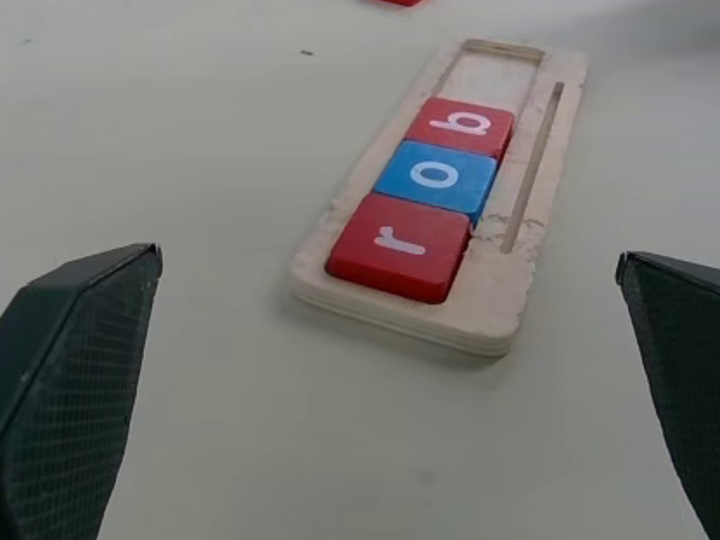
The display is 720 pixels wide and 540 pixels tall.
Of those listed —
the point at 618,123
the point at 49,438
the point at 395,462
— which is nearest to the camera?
the point at 49,438

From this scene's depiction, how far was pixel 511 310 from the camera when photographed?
0.16 m

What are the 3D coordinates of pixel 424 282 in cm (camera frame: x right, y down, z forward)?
(1.5, 0.3, 15.8)

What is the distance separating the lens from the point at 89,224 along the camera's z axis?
0.19 meters

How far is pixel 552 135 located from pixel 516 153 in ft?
0.06

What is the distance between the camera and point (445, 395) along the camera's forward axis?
14.9 centimetres

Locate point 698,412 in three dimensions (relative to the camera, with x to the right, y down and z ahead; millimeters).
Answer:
(41, 17, 84)

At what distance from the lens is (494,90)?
0.24 metres

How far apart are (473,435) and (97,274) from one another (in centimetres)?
8.7

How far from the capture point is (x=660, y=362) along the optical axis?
0.09m

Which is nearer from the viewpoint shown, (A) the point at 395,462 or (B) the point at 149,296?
(B) the point at 149,296

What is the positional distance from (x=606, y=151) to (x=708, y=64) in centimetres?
8.9

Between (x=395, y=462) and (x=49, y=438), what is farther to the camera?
(x=395, y=462)

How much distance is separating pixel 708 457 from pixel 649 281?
2.5cm

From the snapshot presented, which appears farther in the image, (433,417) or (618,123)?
(618,123)

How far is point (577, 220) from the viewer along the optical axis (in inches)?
7.66

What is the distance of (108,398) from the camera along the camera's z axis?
0.08 meters

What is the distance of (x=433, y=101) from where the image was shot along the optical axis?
22.5 centimetres

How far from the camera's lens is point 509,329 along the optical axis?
0.15 m

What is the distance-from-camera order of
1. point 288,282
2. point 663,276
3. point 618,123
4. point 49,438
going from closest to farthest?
point 49,438 < point 663,276 < point 288,282 < point 618,123

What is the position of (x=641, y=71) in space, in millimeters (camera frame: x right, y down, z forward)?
(110, -78, 265)

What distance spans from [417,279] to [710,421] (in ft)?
0.28

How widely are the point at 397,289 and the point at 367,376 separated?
0.02 m
